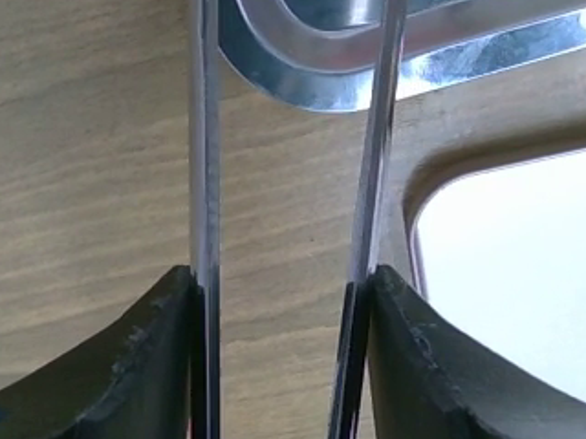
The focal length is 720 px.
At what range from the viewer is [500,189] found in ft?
0.746

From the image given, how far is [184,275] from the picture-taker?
0.462 ft

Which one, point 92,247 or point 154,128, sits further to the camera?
point 92,247

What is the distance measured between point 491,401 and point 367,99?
0.139 metres

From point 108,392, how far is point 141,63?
15.0 centimetres

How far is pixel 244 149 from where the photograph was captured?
227 mm

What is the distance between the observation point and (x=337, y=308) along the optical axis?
0.825 ft

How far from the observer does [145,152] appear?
22.9 centimetres

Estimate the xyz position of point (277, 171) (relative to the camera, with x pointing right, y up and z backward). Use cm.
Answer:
(-0.5, 1.6, -23.0)

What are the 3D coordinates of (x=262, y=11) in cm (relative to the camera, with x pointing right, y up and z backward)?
(-0.9, 5.9, -20.1)

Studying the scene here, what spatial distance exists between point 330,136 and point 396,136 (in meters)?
0.020

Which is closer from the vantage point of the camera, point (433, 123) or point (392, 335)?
point (392, 335)

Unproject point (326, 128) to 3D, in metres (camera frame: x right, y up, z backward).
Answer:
(0.010, 0.028, -0.222)

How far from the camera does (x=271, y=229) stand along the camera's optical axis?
0.239 meters

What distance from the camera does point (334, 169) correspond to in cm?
22.8

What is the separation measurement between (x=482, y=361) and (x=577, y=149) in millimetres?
142

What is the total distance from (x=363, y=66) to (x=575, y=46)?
2.32 inches

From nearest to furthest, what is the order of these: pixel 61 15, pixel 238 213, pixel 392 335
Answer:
pixel 392 335, pixel 61 15, pixel 238 213

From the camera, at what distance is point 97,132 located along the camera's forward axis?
227mm

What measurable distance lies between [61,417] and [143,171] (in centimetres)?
16.3

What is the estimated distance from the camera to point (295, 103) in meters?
0.208

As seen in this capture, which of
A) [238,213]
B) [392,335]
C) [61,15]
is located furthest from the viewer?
[238,213]

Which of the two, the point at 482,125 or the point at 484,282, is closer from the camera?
the point at 482,125
